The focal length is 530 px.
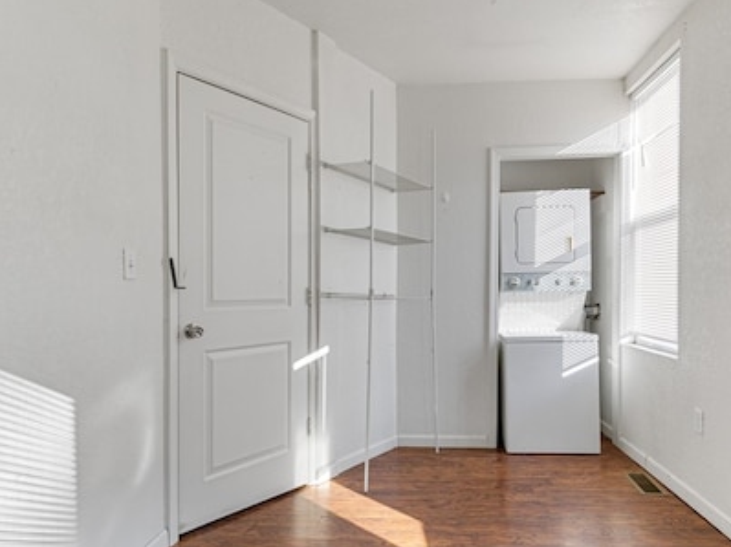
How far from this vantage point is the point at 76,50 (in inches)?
67.7

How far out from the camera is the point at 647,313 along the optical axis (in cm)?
319

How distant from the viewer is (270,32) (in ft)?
8.84

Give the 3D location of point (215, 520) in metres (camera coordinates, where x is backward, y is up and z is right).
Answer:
(-2.40, -1.11, -0.67)

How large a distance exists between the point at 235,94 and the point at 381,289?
1.51m

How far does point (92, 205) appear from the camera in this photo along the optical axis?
1777 millimetres

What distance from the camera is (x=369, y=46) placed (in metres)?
3.10

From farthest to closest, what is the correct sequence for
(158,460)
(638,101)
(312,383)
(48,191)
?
(638,101) > (312,383) > (158,460) > (48,191)

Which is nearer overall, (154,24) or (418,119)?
(154,24)

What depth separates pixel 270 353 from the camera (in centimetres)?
265

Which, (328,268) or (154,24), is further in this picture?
(328,268)

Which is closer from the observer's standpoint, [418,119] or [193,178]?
[193,178]

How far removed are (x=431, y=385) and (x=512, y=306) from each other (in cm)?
82

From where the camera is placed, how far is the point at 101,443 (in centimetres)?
177

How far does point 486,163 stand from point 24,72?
8.85ft

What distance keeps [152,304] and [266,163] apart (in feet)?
3.00

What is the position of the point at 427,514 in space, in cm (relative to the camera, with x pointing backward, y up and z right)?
(-245, -114, 30)

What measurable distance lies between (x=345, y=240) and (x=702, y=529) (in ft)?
7.36

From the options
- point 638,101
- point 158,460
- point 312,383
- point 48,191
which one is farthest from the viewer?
point 638,101

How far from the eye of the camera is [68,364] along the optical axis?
164 cm

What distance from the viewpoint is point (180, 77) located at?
228cm

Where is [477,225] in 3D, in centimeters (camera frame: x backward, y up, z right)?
(-357, 32, 76)

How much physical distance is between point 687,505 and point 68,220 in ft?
9.41
